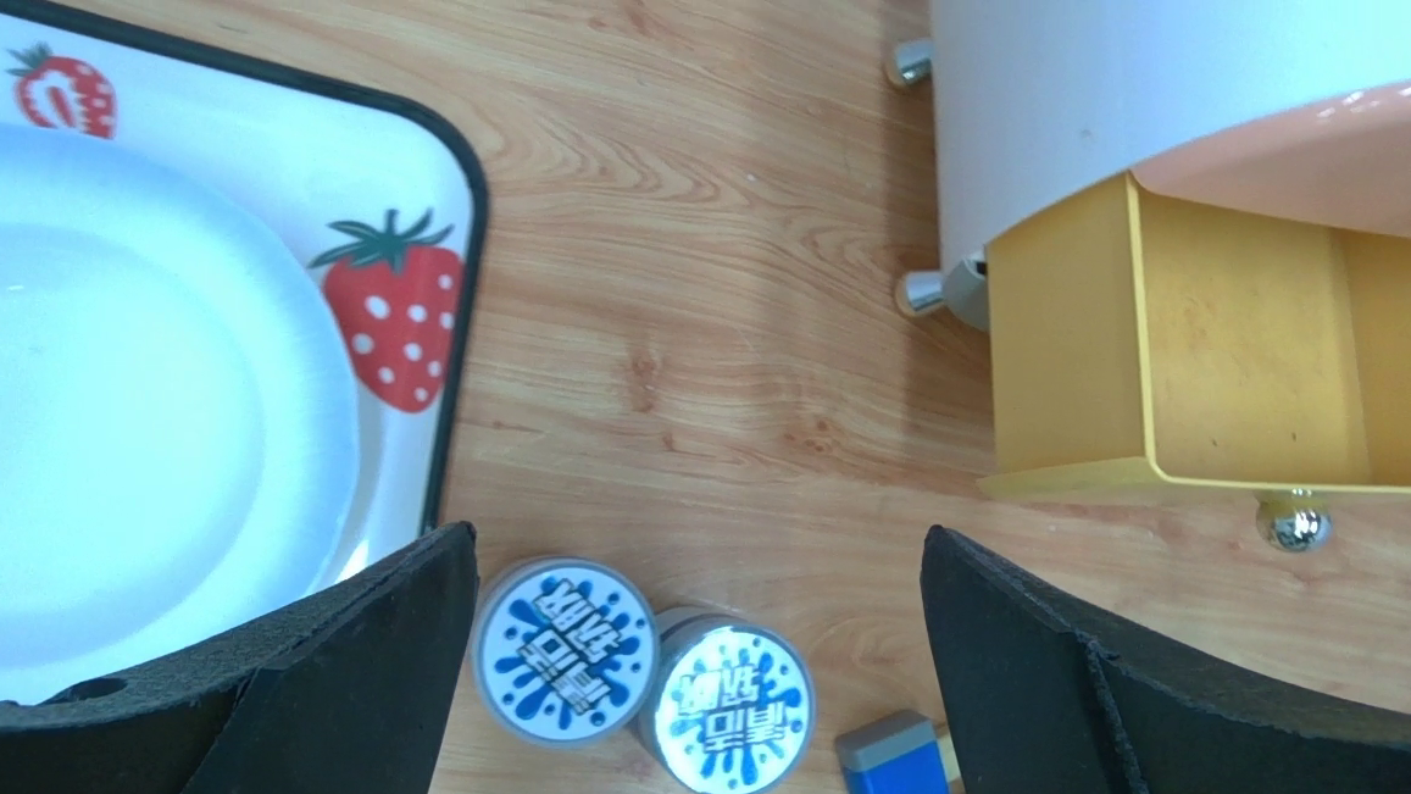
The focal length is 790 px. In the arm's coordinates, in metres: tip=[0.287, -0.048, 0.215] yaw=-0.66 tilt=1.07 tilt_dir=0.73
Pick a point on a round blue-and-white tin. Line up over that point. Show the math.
Round blue-and-white tin: at (564, 648)
Spot straight below the gripper: (579, 560)
Gap right in the picture ≈ -0.004 m
Gap up in the picture ≈ -0.029 m
Picture right, in the arm's axes = (cos(yaw), sin(yaw)) = (cos(-0.66), sin(-0.66)) = (0.790, -0.613)
Picture up, in the arm's axes = (-sin(yaw), cos(yaw)) = (0.613, 0.790)
Move = gap right · picture right + gap up · picture up = -0.004 · (0.790, -0.613) + (-0.029) · (0.613, 0.790) = (-0.021, -0.020) m
Goal = tip + move = (0.287, -0.048) + (-0.021, -0.020) = (0.266, -0.068) m
Distance to move = √((-0.021)² + (-0.020)²) = 0.029 m
Lined up already (within 0.02 m)? 0.029 ≥ 0.02, so no
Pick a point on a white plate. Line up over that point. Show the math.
White plate: at (135, 443)
Spot straight below the gripper: (579, 560)
Gap right in the picture ≈ -0.155 m
Gap up in the picture ≈ 0.042 m
Picture right, in the arm's axes = (cos(yaw), sin(yaw)) = (cos(-0.66), sin(-0.66)) = (0.790, -0.613)
Picture up, in the arm's axes = (-sin(yaw), cos(yaw)) = (0.613, 0.790)
Move = gap right · picture right + gap up · picture up = -0.155 · (0.790, -0.613) + 0.042 · (0.613, 0.790) = (-0.097, 0.128) m
Goal = tip + move = (0.287, -0.048) + (-0.097, 0.128) = (0.190, 0.080) m
Distance to move = √((-0.097)² + 0.128²) = 0.161 m
Lined up already (within 0.02 m)? 0.161 ≥ 0.02, so no
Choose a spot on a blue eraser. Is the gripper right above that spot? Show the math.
Blue eraser: at (889, 754)
Spot straight below the gripper: (579, 560)
Gap right in the picture ≈ 0.152 m
Gap up in the picture ≈ -0.083 m
Picture right, in the arm's axes = (cos(yaw), sin(yaw)) = (cos(-0.66), sin(-0.66)) = (0.790, -0.613)
Picture up, in the arm's axes = (-sin(yaw), cos(yaw)) = (0.613, 0.790)
Move = gap right · picture right + gap up · picture up = 0.152 · (0.790, -0.613) + (-0.083) · (0.613, 0.790) = (0.069, -0.159) m
Goal = tip + move = (0.287, -0.048) + (0.069, -0.159) = (0.356, -0.207) m
Distance to move = √(0.069² + (-0.159)²) = 0.173 m
Lined up (within 0.02 m)? 0.173 ≥ 0.02, so no
